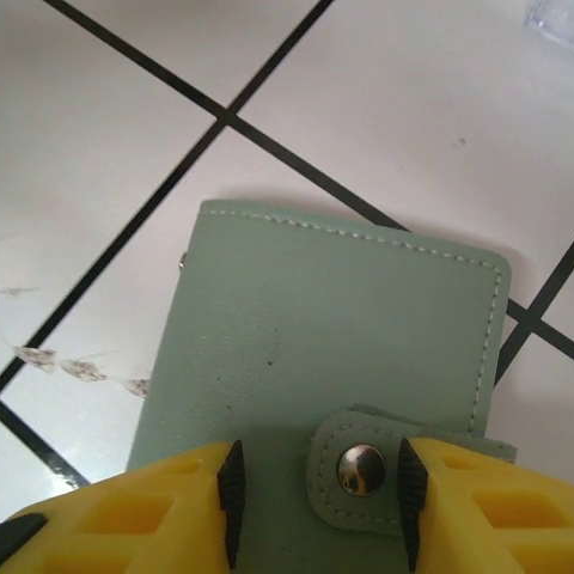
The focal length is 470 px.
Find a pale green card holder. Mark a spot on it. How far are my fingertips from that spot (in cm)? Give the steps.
Where the fingertips would meet: at (321, 466), depth: about 9.3 cm
Pale green card holder: at (323, 335), depth: about 10.5 cm
Ahead = object depth - fingertip depth = 10.5 - 9.3 = 1.2 cm
Right of the fingertips: about 0.1 cm
Down from the fingertips: about -2.5 cm
Total distance = sqrt(ahead^2 + right^2 + down^2) = sqrt(1.2^2 + 0.1^2 + (-2.5)^2) = 2.8 cm
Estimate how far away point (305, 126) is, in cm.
13.3
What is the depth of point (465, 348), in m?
0.104
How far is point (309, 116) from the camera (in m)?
0.134
